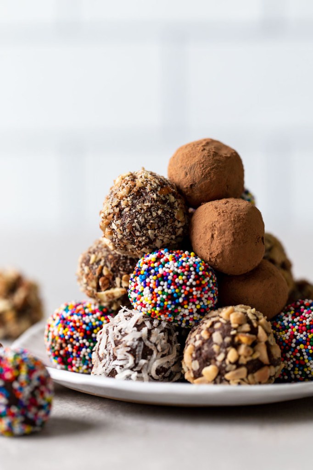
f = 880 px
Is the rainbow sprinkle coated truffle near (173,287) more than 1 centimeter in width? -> yes
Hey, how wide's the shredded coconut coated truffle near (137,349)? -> about 2.7 centimeters
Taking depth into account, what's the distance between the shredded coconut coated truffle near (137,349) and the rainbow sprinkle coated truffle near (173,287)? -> about 2.3 centimeters
